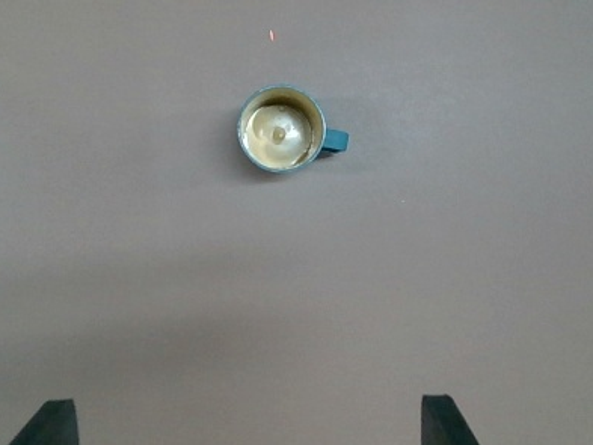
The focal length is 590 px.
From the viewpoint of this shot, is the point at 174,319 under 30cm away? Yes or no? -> No.
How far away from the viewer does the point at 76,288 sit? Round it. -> 64cm.
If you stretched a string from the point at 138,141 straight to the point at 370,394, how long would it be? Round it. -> 38cm.
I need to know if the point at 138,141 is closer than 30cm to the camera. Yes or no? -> No.
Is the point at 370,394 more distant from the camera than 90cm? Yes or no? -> No.
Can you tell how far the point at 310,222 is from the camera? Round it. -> 64cm.
